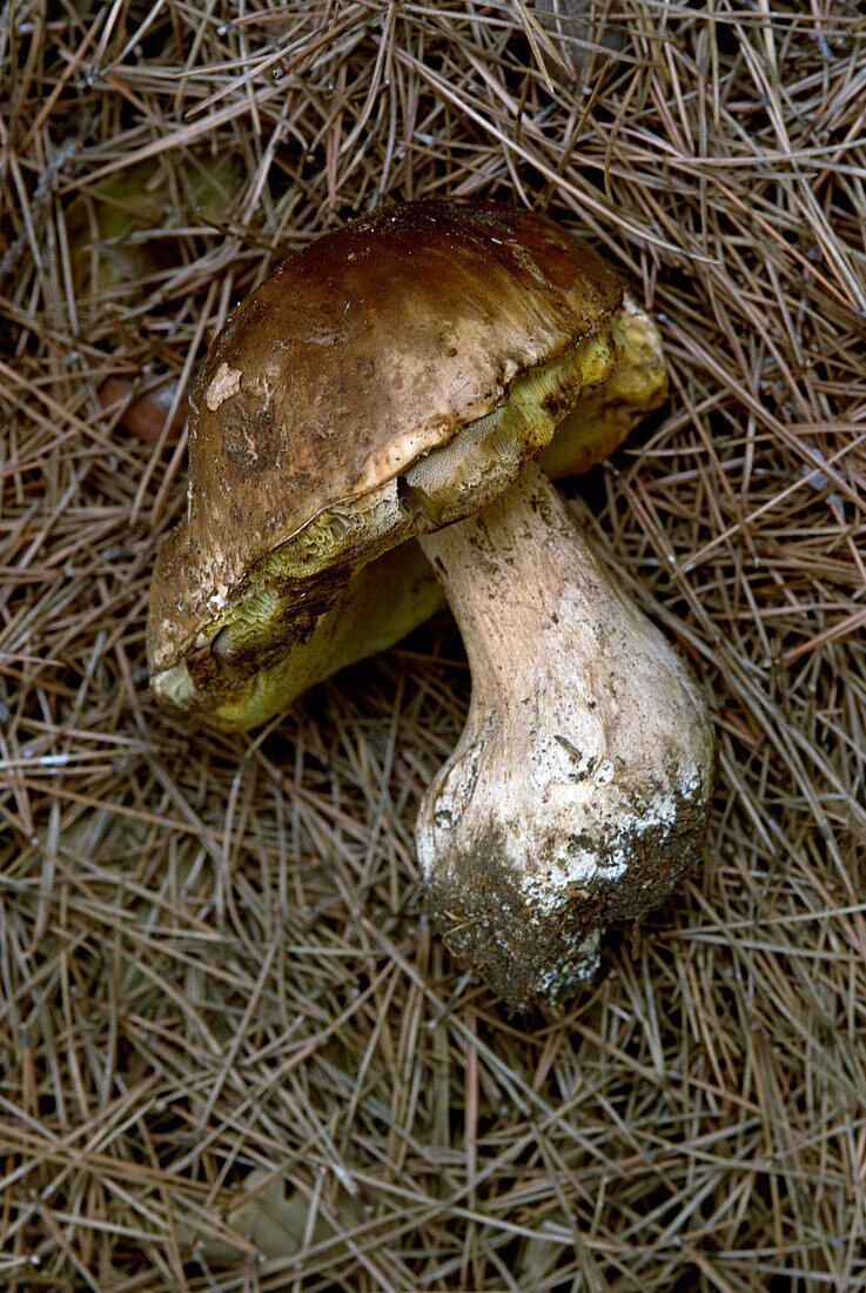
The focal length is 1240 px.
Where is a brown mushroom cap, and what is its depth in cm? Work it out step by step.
Position in the image: (364, 422)
Edges: (152, 674), (546, 220)
Span in pixels = √((546 - 152)² + (674 - 220)²) = 601 px
Physical span ≈ 11.3 cm
Depth = focal length × physical span / span in pixels = 1240 × 11.3 / 601 = 23.3 cm
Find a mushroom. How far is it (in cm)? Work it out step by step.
Position in the image: (530, 595)
Edges: (336, 233), (589, 977)
Span in pixels = √((589 - 336)² + (977 - 233)²) = 786 px
Physical span ≈ 16.3 cm
Depth = focal length × physical span / span in pixels = 1240 × 16.3 / 786 = 25.7 cm
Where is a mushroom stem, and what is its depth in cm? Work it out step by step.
Position in the image: (557, 751)
Edges: (534, 468), (561, 992)
Span in pixels = √((561 - 534)² + (992 - 468)²) = 525 px
Physical span ≈ 11.4 cm
Depth = focal length × physical span / span in pixels = 1240 × 11.4 / 525 = 26.9 cm
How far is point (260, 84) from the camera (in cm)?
30.0
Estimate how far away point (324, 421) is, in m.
0.225
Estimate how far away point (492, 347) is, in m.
0.222
